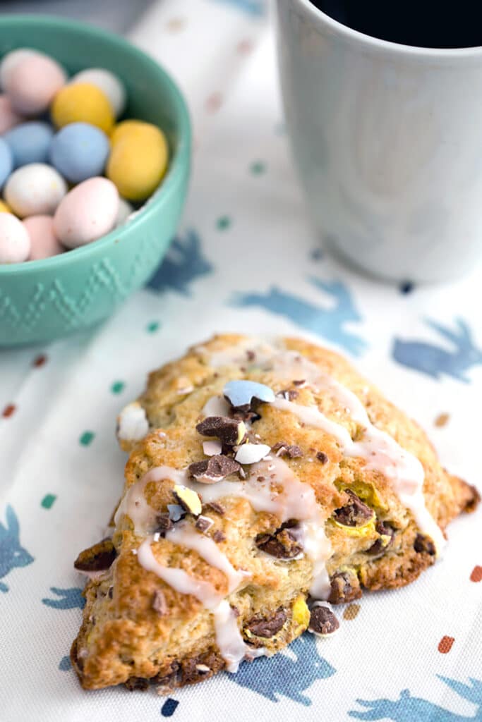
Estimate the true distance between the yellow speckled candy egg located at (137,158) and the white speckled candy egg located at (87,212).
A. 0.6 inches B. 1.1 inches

B

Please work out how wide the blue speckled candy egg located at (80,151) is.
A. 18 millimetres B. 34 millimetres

A

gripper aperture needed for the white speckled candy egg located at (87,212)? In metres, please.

0.016 metres

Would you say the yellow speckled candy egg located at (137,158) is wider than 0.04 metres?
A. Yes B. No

B

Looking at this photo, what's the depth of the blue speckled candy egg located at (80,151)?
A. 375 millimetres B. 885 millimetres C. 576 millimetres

A

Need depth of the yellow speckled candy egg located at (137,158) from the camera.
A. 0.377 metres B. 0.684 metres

A

